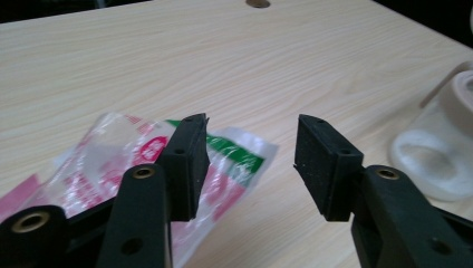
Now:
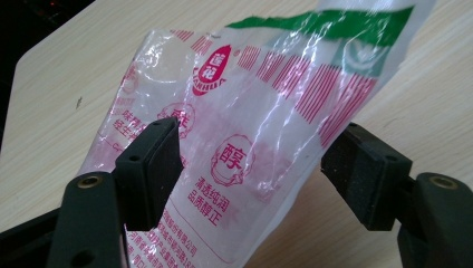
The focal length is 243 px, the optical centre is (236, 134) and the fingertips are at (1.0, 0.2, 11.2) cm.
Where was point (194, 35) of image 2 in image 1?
[141, 121]
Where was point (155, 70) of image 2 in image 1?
[105, 140]
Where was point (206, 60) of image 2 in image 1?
[147, 142]
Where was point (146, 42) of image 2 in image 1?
[104, 119]
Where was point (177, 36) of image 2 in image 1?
[129, 119]
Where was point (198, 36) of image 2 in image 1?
[143, 122]
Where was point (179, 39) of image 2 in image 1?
[130, 122]
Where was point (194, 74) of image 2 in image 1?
[135, 149]
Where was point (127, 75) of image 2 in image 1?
[84, 142]
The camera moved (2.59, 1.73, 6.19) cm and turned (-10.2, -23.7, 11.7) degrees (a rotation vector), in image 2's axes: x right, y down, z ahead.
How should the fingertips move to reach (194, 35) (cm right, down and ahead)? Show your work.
In image 1: (141, 121)
Lens distortion: small
Corrected for the turn = (141, 121) rotated by (10.2, 23.7, -11.7) degrees = (240, 88)
Disparity in y = 88 - 35 = 53 px
Pixels from centre = 88 - 134 = -46 px
Depth = (focal length * move down - pixels from centre * move ahead) / disparity = (243 * 1.73 - (-46) * 6.19) / 53 = (420.39 - (-284.74)) / 53 = 705.13 / 53 = 13.3 cm
Right of the camera = (x - centre x) * depth / focal length = (194 - 236) * 13.3 / 243 = -2.3 cm
Down from the camera = (y - centre y) * depth / focal length = (35 - 134) * 13.3 / 243 = -5.4 cm
Offset = (right, down, depth) - fingertips = (-2.3, -5.4, 13.3) - (1.0, 0.2, 11.2) = (-3.3, -5.6, 2.1) cm
Is that point where the fingertips would close? no
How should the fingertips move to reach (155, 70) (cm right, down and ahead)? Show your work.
In image 1: (105, 140)
Lens distortion: small
Corrected for the turn = (105, 140) rotated by (10.2, 23.7, -11.7) degrees = (215, 112)
Disparity in x = 215 - 155 = 60 px
Pixels from centre = 215 - 236 = -21 px
Depth = (focal length * move right - pixels from centre * move ahead) / disparity = (243 * 2.59 - (-21) * 6.19) / 60 = (629.37 - (-129.99)) / 60 = 759.36 / 60 = 12.7 cm
Right of the camera = (x - centre x) * depth / focal length = (155 - 236) * 12.7 / 243 = -4.2 cm
Down from the camera = (y - centre y) * depth / focal length = (70 - 134) * 12.7 / 243 = -3.3 cm
Offset = (right, down, depth) - fingertips = (-4.2, -3.3, 12.7) - (1.0, 0.2, 11.2) = (-5.2, -3.5, 1.5) cm
Is that point where the fingertips would close? no
